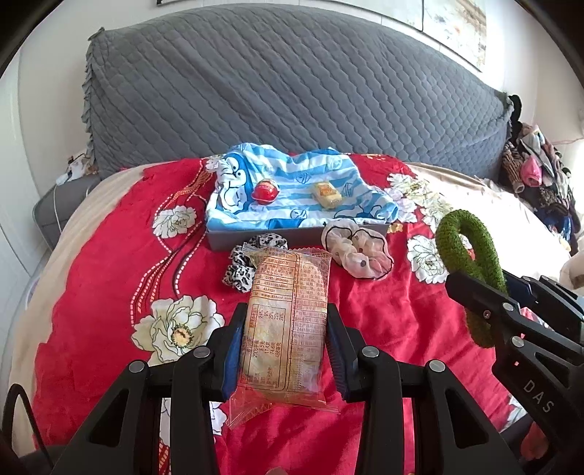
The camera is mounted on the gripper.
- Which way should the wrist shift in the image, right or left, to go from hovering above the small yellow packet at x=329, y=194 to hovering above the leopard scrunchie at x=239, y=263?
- Left.
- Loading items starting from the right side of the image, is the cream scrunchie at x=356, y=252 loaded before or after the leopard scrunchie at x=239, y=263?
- Before.
